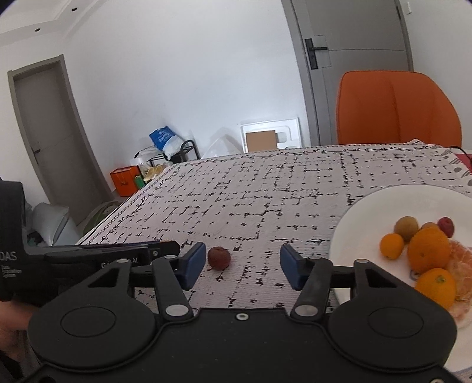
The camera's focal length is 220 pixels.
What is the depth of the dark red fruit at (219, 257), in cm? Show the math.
Real span ≈ 2.6 cm
Endpoints: (219, 246), (219, 271)
Apparent span = 271 − 246 = 25 px
Depth = focal length × real span / apparent span = 220 × 2.6 / 25 = 22.9 cm
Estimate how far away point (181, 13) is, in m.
1.321
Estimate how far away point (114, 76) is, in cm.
176.9
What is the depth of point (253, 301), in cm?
18.1
